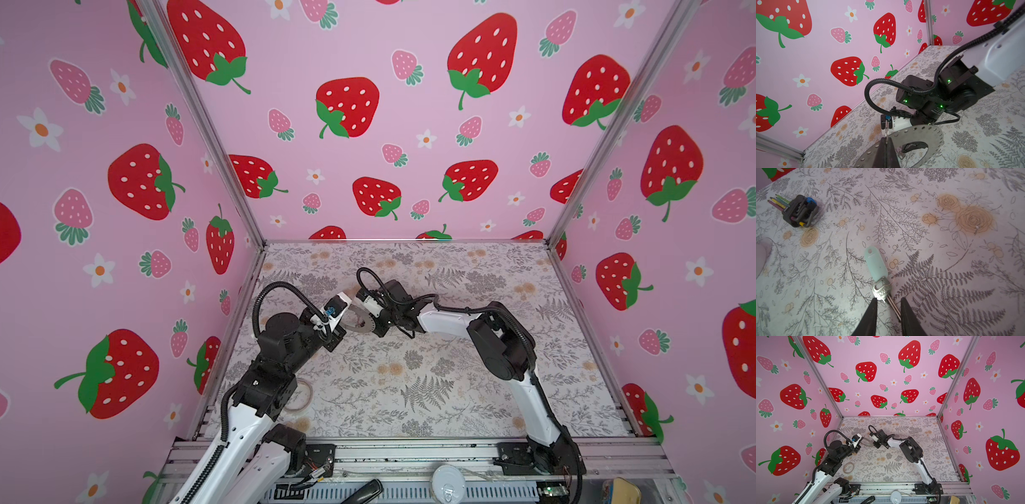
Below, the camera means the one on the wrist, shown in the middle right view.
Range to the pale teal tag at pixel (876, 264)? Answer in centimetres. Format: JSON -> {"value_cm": 12.1}
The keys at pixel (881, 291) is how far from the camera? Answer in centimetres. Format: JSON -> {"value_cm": 11.1}
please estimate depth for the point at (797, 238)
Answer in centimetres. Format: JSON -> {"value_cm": 17.8}
